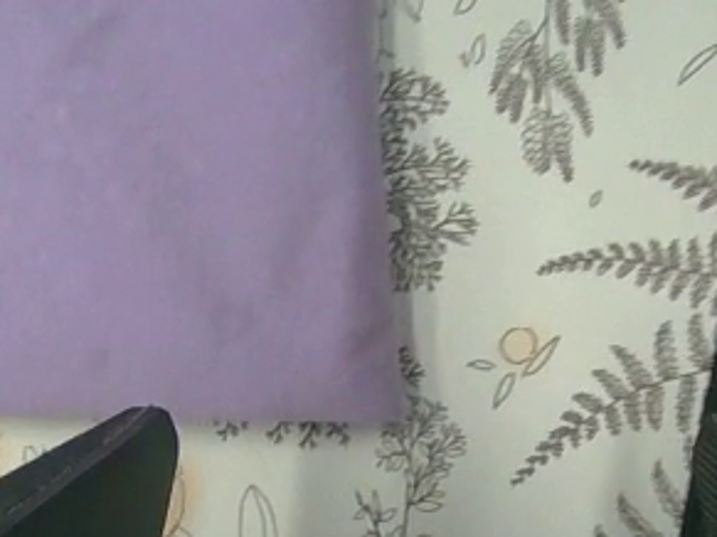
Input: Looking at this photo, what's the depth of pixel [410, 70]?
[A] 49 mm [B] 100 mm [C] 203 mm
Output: C
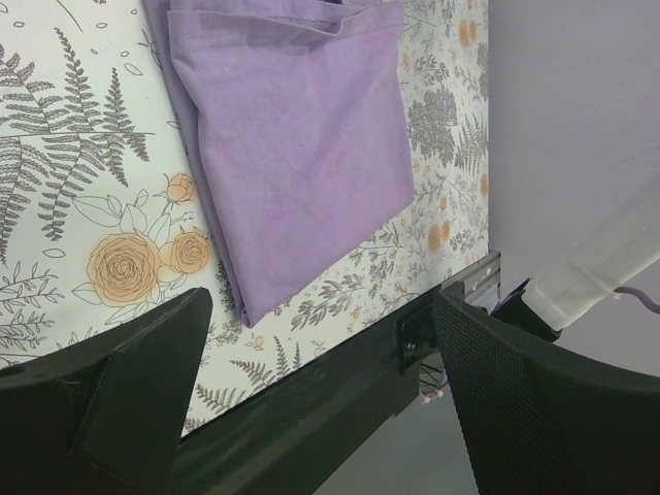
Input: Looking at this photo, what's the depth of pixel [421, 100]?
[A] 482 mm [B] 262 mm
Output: A
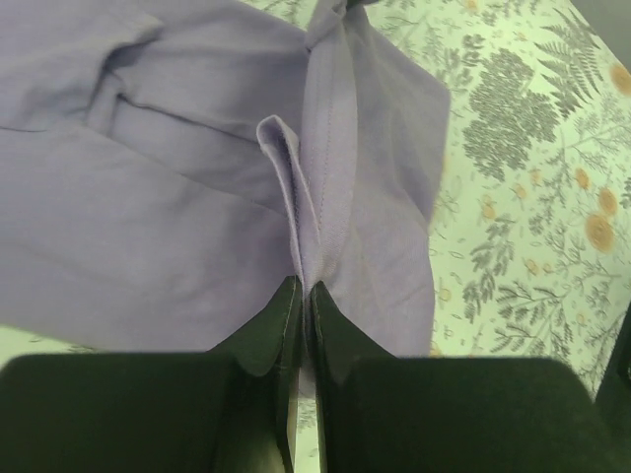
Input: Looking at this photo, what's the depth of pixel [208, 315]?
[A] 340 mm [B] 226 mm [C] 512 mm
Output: B
